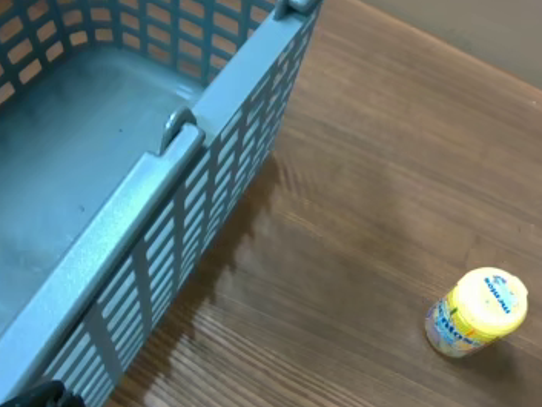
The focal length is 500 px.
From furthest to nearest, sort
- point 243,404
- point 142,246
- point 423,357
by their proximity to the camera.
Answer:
point 423,357 > point 243,404 > point 142,246

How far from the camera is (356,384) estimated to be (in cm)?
42.5

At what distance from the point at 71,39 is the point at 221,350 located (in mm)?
348

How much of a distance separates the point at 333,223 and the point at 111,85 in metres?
0.269

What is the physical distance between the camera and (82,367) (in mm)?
258

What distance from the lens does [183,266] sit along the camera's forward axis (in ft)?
1.223

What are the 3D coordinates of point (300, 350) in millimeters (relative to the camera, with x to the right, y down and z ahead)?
(27, 131, 437)

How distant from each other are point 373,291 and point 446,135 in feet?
0.772

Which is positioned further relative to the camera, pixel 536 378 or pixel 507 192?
pixel 507 192

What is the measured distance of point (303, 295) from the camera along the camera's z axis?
46.5 cm

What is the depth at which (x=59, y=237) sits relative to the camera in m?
0.445

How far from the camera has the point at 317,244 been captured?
49.5 centimetres

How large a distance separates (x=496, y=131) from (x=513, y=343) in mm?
278

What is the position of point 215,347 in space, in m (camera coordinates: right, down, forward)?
(-0.047, 0.125, 0.432)

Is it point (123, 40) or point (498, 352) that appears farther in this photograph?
point (123, 40)

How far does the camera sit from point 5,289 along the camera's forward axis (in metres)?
0.418

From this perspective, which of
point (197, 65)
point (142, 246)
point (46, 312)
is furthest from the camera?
point (197, 65)

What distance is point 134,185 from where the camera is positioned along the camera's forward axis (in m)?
0.178

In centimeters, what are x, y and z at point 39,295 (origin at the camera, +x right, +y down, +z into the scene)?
(-6.9, 2.8, 15.5)

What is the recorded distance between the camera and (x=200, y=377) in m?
0.417

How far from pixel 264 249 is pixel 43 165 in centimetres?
21.5

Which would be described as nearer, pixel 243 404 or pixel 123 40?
pixel 243 404

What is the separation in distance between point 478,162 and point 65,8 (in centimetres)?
47.1
